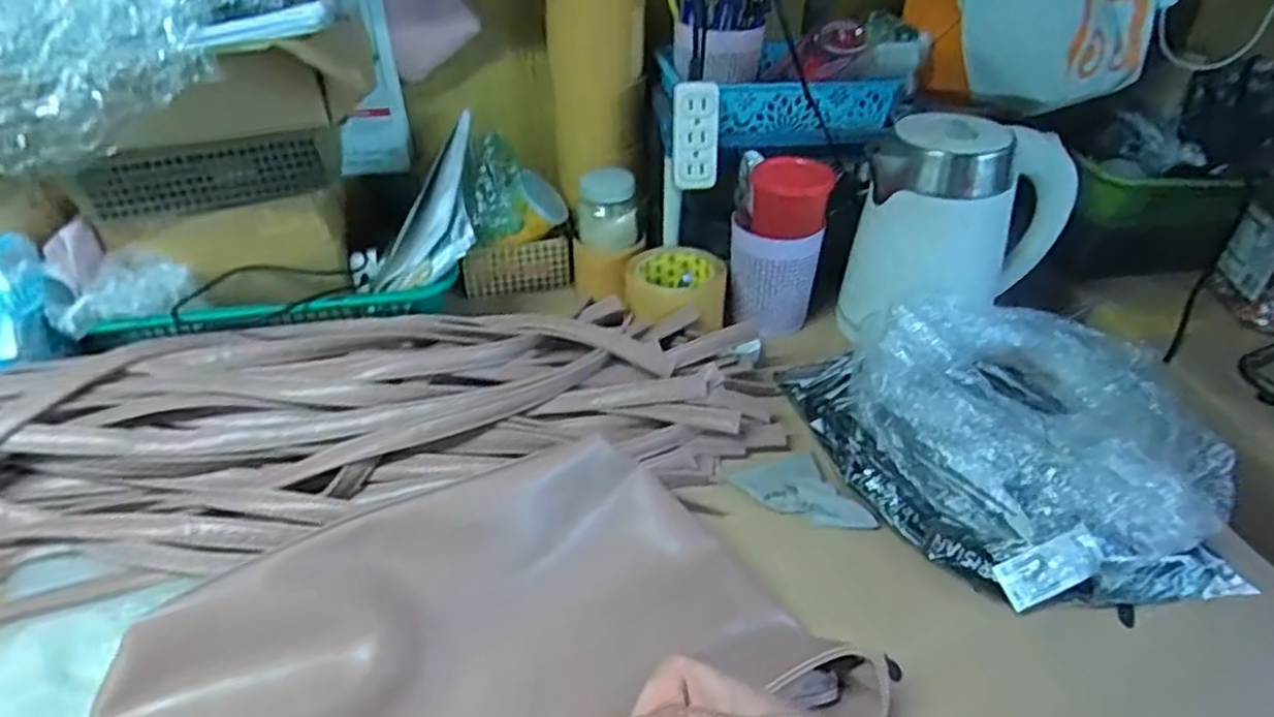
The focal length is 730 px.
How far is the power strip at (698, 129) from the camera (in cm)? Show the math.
Opposite edges: (695, 81), (695, 190)
True size ≈ 10.5 cm
Size in pixels = 190 − 81 = 109 px
Depth = focal length × true size / size in pixels = 730 × 10.5 / 109 = 70.3 cm
